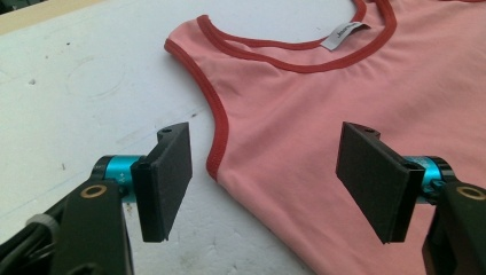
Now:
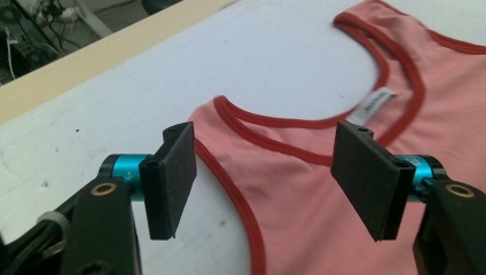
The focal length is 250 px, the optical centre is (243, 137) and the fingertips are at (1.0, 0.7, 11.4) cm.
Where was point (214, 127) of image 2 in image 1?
[195, 42]
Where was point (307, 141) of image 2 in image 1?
[281, 56]
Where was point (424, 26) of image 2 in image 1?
out of view
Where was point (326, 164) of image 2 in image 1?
[295, 71]
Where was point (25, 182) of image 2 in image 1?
[14, 79]
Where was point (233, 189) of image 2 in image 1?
[205, 83]
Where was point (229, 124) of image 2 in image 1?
[210, 39]
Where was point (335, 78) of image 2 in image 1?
[314, 14]
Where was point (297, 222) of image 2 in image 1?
[262, 113]
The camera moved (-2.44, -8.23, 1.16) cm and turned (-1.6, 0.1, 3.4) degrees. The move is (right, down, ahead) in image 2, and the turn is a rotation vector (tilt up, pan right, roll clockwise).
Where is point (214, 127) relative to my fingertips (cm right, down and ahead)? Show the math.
In image 1: (195, 42)
Lens distortion: small
With the camera's turn undone = (195, 42) rotated by (1.6, -0.1, -3.4) degrees = (188, 37)
Parallax in y = 37 - 127 = -90 px
Pixels from centre = 37 - 137 = -100 px
Depth = (focal length * move down - pixels from centre * move ahead) / parallax = (250 * (-8.23) - (-100) * 1.16) / (-90) = (-2057.5 - (-116)) / (-90) = -1941.5 / (-90) = 21.6 cm
Right of the camera = (x - centre x) * depth / focal length = (214 - 243) * 21.6 / 250 = -2.5 cm
Down from the camera = (y - centre y) * depth / focal length = (127 - 137) * 21.6 / 250 = -0.9 cm
Offset = (right, down, depth) - fingertips = (-2.5, -0.9, 21.6) - (1.0, 0.7, 11.4) = (-3.5, -1.6, 10.2) cm
Between the fingers? no
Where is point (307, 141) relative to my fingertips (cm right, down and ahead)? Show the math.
In image 1: (281, 56)
Lens distortion: small
With the camera's turn undone = (281, 56) rotated by (1.6, -0.1, -3.4) degrees = (276, 46)
Parallax in y = 46 - 141 = -95 px
Pixels from centre = 46 - 137 = -91 px
Depth = (focal length * move down - pixels from centre * move ahead) / parallax = (250 * (-8.23) - (-91) * 1.16) / (-95) = (-2057.5 - (-105.56)) / (-95) = -1951.94 / (-95) = 20.5 cm
Right of the camera = (x - centre x) * depth / focal length = (307 - 243) * 20.5 / 250 = 5.2 cm
Down from the camera = (y - centre y) * depth / focal length = (141 - 137) * 20.5 / 250 = 0.3 cm
Offset = (right, down, depth) - fingertips = (5.2, 0.3, 20.5) - (1.0, 0.7, 11.4) = (4.2, -0.4, 9.1) cm
Between the fingers? no
